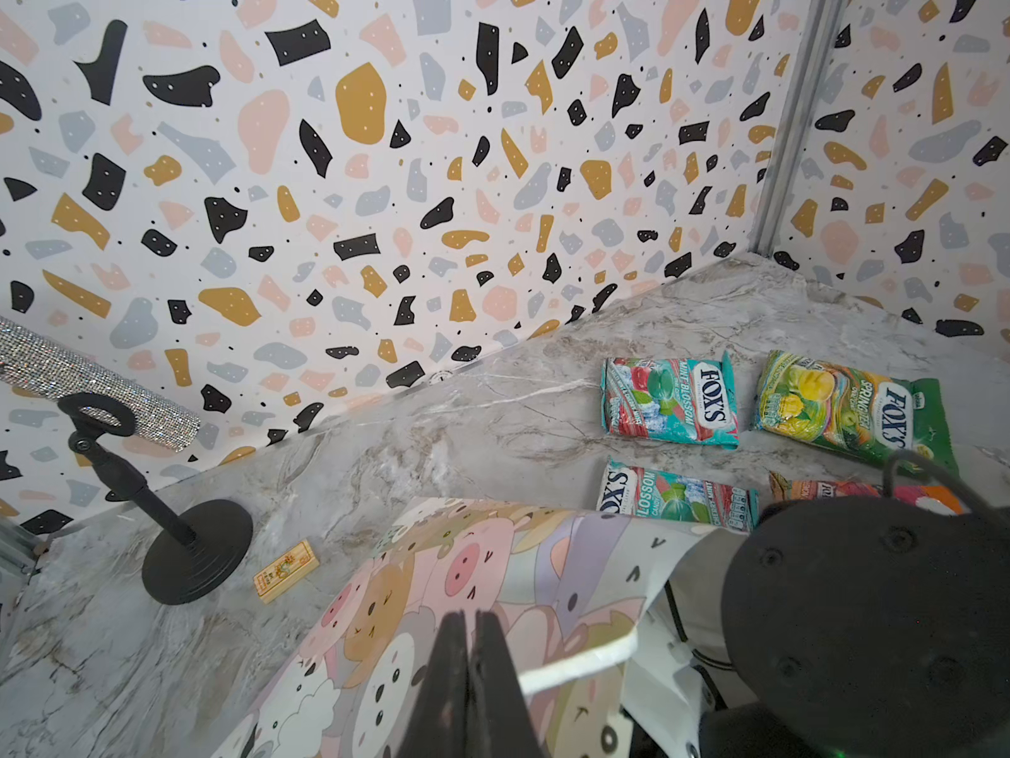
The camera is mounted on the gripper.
Would the teal packet at (667, 398) make it through a 300 mm-wide passage? (Y/N) Y
Estimate the camera's range to the teal packet at (667, 398). Measure in mm. That's 481 mm.
I need the actual distance from the teal packet at (667, 398) to the microphone stand at (196, 554), not the on-screen one. Measure in mm. 546 mm or so.
